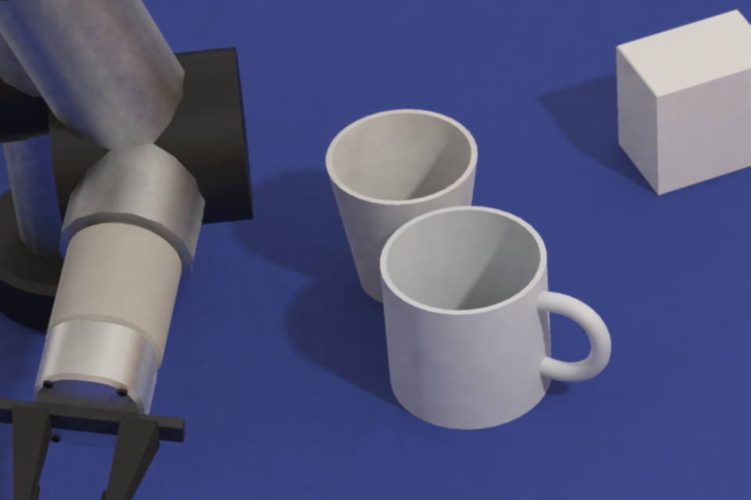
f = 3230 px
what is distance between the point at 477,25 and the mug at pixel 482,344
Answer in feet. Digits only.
1.1

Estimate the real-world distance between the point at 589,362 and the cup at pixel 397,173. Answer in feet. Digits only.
0.6

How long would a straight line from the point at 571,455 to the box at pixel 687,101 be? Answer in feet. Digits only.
0.7

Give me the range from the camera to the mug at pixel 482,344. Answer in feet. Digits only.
5.2

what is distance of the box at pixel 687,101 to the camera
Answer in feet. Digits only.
5.7

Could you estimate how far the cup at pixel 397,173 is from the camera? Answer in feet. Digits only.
5.6

